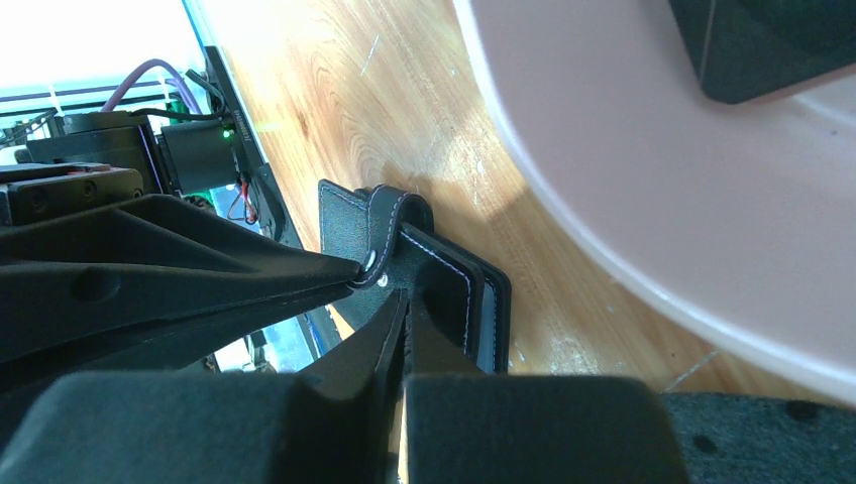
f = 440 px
The left/right displacement of the card holder seen at (379, 222) relative to the tool tip is 10 millimeters to the left.
Relative to the jaws, the side-to-side position of the dotted grey cloth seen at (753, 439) is 66 millimeters to the right.
Measured from the camera, the dotted grey cloth is 78 millimeters away.
The forward distance from the fingertips along the tool axis to the card holder seen at (379, 222) is 24 millimeters.
